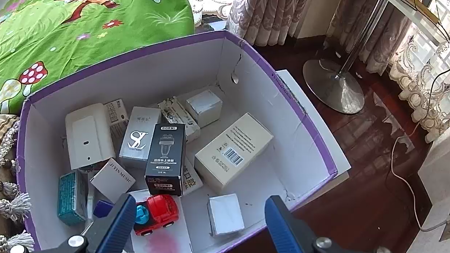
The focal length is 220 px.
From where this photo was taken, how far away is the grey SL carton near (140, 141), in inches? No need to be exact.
It's 11 in away.
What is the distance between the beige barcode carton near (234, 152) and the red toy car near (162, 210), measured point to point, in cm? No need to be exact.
Best guess: 11 cm.
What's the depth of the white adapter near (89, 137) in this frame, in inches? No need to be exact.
Around 10 in.
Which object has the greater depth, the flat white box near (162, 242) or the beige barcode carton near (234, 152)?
The more distant is the beige barcode carton.
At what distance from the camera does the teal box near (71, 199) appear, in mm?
I'd say 233 mm.
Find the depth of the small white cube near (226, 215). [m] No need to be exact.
Around 0.24 m.
